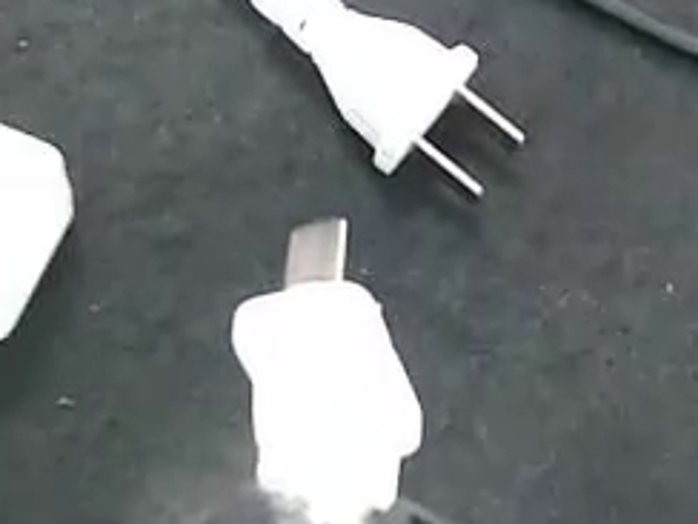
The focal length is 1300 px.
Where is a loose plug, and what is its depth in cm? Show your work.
Pixel: (376, 64)
Opposite edges: (338, 109), (431, 37)
Span in pixels = sqrt((431 - 338)^2 + (109 - 37)^2) = 118 px
Real span ≈ 2.0 cm
Depth = focal length * real span / span in pixels = 1300 * 2.0 / 118 = 22.0 cm
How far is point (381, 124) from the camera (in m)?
0.220
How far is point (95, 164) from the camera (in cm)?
22.0
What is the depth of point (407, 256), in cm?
22.5
